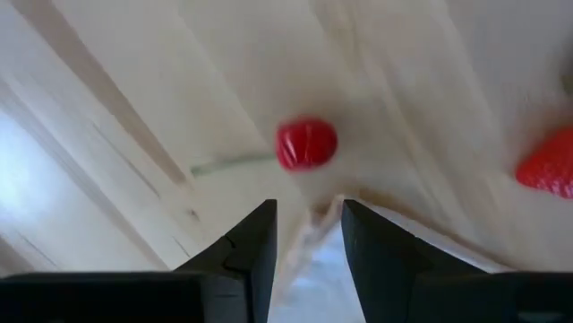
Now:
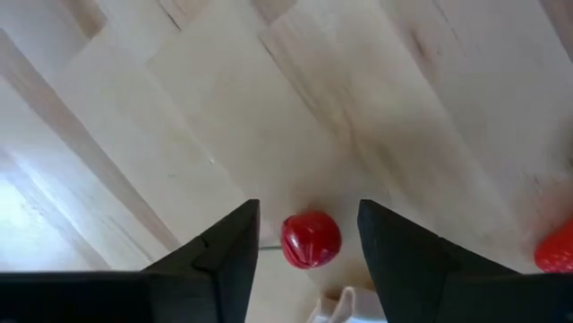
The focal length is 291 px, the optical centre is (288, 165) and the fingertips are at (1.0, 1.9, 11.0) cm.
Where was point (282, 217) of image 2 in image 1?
[276, 123]
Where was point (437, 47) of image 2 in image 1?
out of view
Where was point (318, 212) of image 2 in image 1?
[315, 119]
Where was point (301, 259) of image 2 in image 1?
[295, 161]
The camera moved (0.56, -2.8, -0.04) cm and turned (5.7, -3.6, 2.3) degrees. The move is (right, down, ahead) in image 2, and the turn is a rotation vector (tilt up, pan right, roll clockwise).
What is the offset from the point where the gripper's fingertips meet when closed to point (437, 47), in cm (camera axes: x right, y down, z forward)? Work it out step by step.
Match in image 1: out of view, so can't triangulate
Estimated depth ≈ 11.3 cm
Right of the camera = (x - centre x) · depth / focal length = (437 - 288) · 11.3 / 291 = 5.8 cm
Down from the camera = (y - centre y) · depth / focal length = (47 - 165) · 11.3 / 291 = -4.6 cm
Offset = (right, down, depth) - fingertips = (5.8, -4.6, 11.3) - (1.0, 1.9, 11.0) = (4.8, -6.5, 0.3) cm
Would closing now pinch that exact spot? no
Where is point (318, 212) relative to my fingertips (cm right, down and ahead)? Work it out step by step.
Match in image 1: (315, 119)
Lens distortion: small
Without the rotation = (315, 119) rotated by (-5.7, 3.6, -2.3) degrees = (332, 147)
Parallax in y = 147 - 212 = -65 px
Pixels from centre = 147 - 165 = -18 px
Depth = (focal length · move down - pixels from centre · move ahead) / parallax = (291 · (-2.8) - (-18) · (-0.04)) / (-65) = (-814.8 - 0.72) / (-65) = -815.52 / (-65) = 12.5 cm
Right of the camera = (x - centre x) · depth / focal length = (318 - 288) · 12.5 / 291 = 1.3 cm
Down from the camera = (y - centre y) · depth / focal length = (212 - 165) · 12.5 / 291 = 2.0 cm
Offset = (right, down, depth) - fingertips = (1.3, 2.0, 12.5) - (1.0, 1.9, 11.0) = (0.3, 0.1, 1.5) cm
Would closing now pinch that exact spot? no
